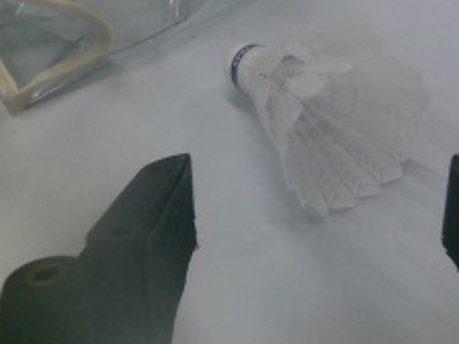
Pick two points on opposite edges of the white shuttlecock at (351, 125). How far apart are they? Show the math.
True span ≈ 7.0 cm
Edges: (302, 33), (383, 183)
Span in the image = sqrt((383 - 302)^2 + (183 - 33)^2) = 170 px
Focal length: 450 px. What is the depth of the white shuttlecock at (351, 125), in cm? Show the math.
Distance = focal length * true span / span in the image = 450 * 7.0 / 170 = 18.5 cm
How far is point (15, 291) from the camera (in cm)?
6.4
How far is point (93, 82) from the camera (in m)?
0.264
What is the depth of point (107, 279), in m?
0.068
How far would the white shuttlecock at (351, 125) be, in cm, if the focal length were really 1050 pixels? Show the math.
Distance = focal length * true span / span in the image = 1050 * 7.0 / 170 = 43.2 cm
